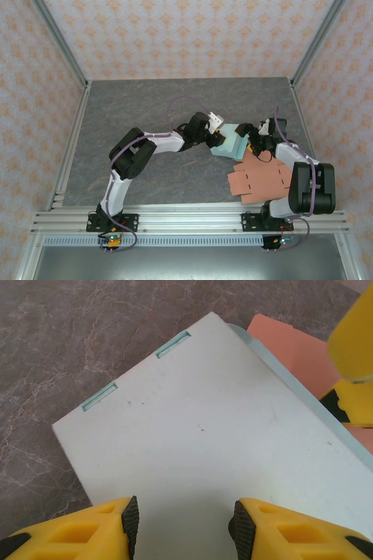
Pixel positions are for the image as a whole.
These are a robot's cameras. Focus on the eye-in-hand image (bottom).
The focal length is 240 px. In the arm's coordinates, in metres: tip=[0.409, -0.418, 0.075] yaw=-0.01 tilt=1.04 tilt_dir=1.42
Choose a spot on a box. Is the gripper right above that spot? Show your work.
Box: pixel (205, 425)
Going straight down, the gripper lands at: (178, 517)
Offset right in the picture ≈ 0.011 m
Offset up in the picture ≈ 0.040 m
Picture right, in the arm's axes = (cos(yaw), sin(yaw)) = (cos(-0.01), sin(-0.01)) = (1.000, -0.010)
Picture up, in the arm's axes = (-sin(yaw), cos(yaw)) = (0.010, 1.000)
Move = offset right × picture right + offset up × picture up = 0.011 × (1.000, -0.010) + 0.040 × (0.010, 1.000) = (0.011, 0.040) m
Goal = tip + move = (0.409, -0.418) + (0.011, 0.040) = (0.420, -0.378) m
Distance to move = √(0.011² + 0.040²) = 0.041 m
Lined up (within 0.02 m)? 0.041 ≥ 0.02, so no
